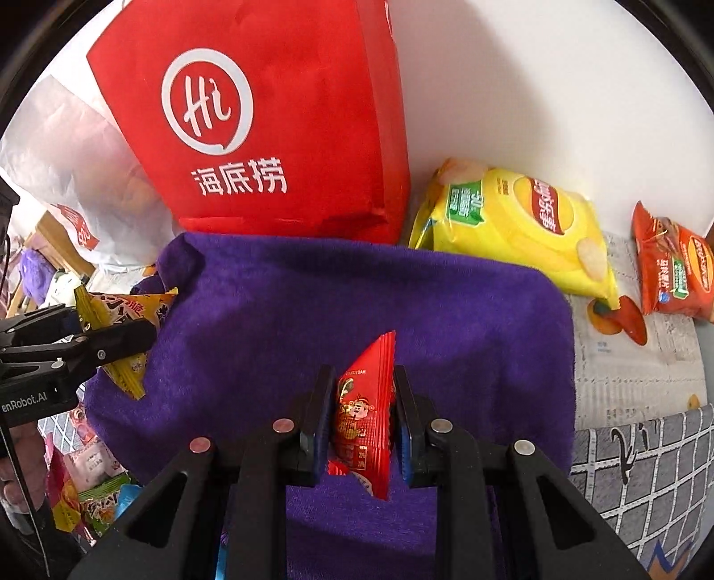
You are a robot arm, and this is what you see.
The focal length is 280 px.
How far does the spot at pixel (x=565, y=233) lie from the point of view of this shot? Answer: 16.9 cm
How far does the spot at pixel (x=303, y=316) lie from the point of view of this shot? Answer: 19.8 cm
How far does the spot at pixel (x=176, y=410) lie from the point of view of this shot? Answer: 16.3 cm
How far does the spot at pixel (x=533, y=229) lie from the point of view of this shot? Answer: 17.2 cm
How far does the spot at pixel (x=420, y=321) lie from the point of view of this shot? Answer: 17.9 cm
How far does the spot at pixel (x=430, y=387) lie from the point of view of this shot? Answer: 15.4 cm
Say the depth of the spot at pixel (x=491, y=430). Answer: 13.1 cm
